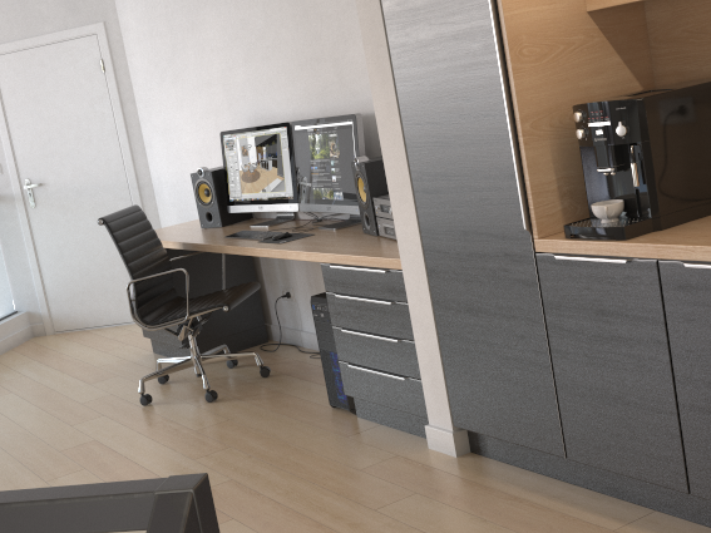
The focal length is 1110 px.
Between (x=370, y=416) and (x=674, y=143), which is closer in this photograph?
(x=674, y=143)

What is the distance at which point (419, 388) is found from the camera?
14.2 feet

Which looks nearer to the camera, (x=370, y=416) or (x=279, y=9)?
(x=370, y=416)

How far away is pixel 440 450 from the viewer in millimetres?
4263

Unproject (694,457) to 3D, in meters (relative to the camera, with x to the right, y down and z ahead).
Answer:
(0.95, 0.54, 3.20)

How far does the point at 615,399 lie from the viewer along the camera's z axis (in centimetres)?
341

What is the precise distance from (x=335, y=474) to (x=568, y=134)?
1.56m

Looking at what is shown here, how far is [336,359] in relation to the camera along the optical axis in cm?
489

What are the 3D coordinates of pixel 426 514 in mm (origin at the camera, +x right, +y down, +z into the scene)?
(234, 820, 3702)

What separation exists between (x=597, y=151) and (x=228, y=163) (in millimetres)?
3195

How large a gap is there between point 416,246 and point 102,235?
14.1 ft

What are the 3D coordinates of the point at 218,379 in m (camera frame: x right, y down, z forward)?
(-0.74, 0.61, 5.95)

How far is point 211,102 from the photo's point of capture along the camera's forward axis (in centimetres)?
662

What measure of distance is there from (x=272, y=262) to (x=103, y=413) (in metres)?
1.37

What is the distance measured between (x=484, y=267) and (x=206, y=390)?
7.16ft

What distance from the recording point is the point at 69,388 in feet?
20.8

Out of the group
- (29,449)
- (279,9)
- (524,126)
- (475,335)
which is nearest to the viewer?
(524,126)

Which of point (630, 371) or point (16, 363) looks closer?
point (630, 371)

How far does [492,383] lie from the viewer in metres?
3.91

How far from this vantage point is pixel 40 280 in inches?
317

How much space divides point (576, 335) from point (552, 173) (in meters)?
0.51

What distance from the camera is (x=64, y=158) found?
782 centimetres

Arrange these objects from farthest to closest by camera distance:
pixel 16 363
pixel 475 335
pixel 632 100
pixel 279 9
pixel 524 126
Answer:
1. pixel 16 363
2. pixel 279 9
3. pixel 475 335
4. pixel 524 126
5. pixel 632 100
